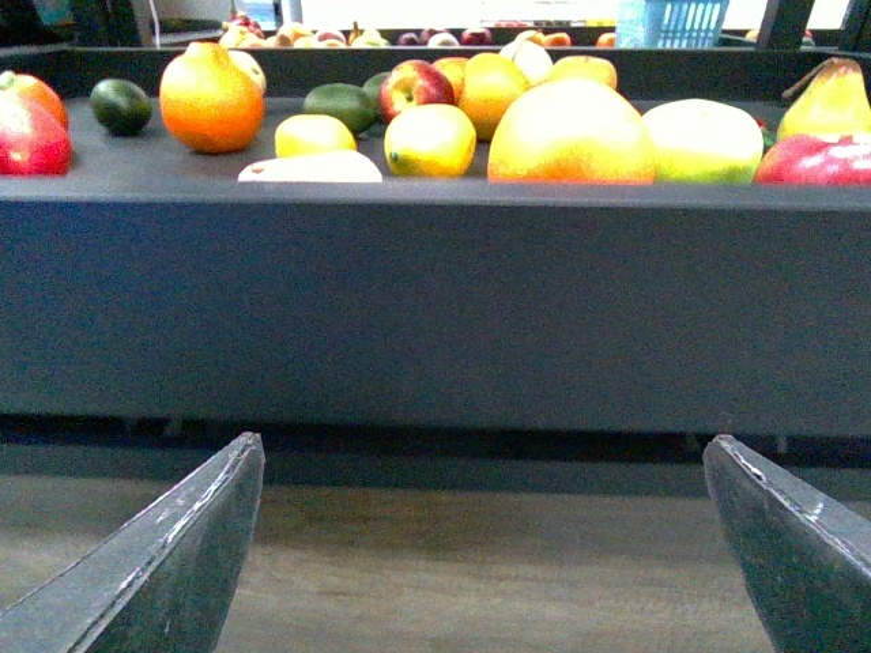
### right or left: where does the rounder lemon located at (430, 139) have to go to get to the green apple located at (705, 139)?
right

### Gripper should back off from the green apple located at (705, 139). Down or up in the image?
down

